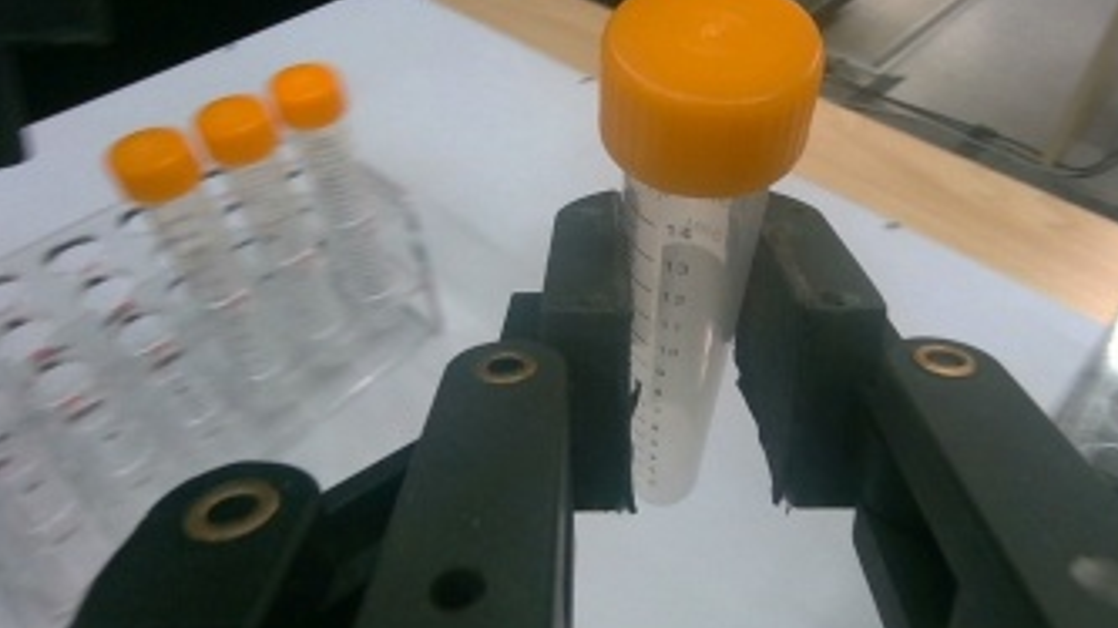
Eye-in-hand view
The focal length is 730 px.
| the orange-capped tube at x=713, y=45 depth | 6.2 cm |
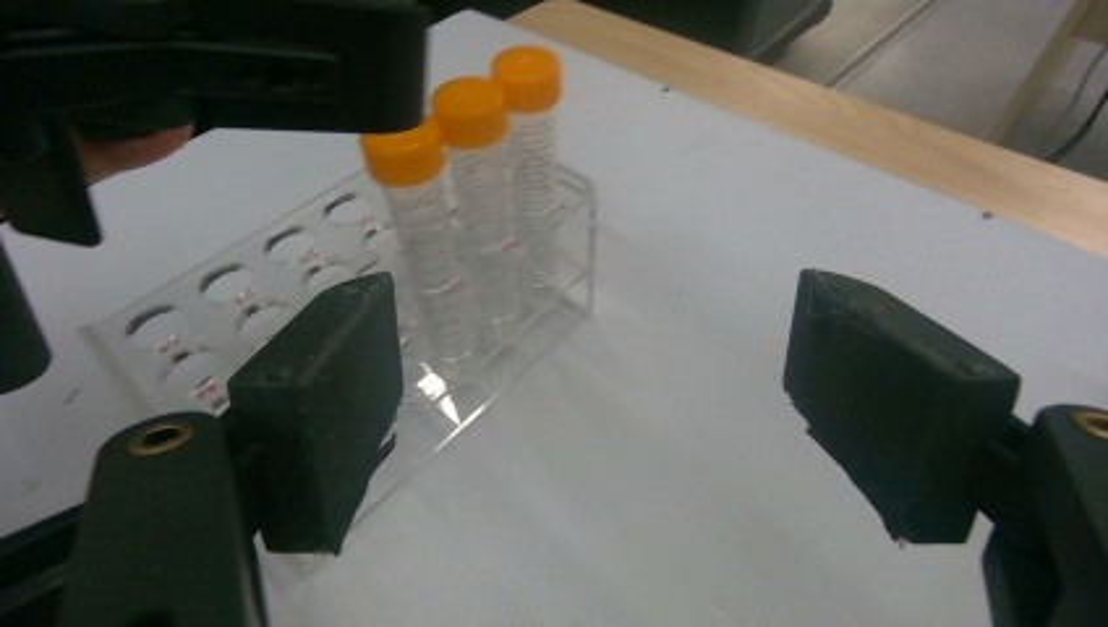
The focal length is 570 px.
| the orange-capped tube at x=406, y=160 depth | 14.3 cm |
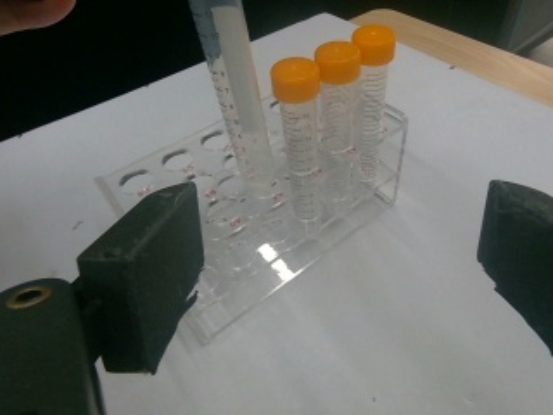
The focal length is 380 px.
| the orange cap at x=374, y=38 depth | 17.2 cm |
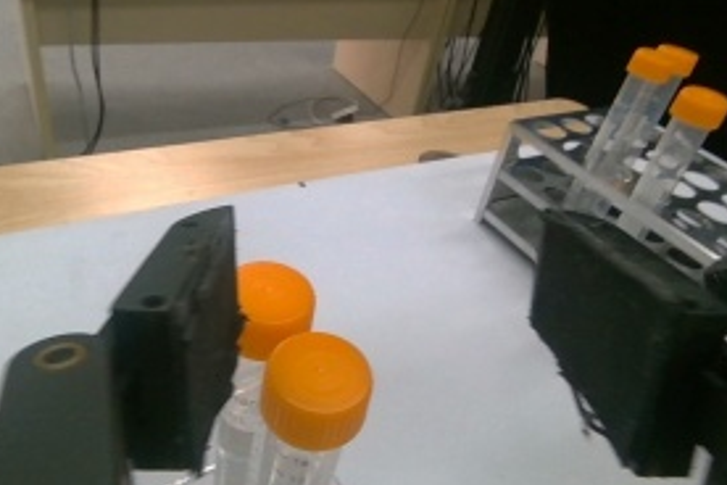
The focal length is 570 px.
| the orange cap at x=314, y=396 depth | 10.3 cm |
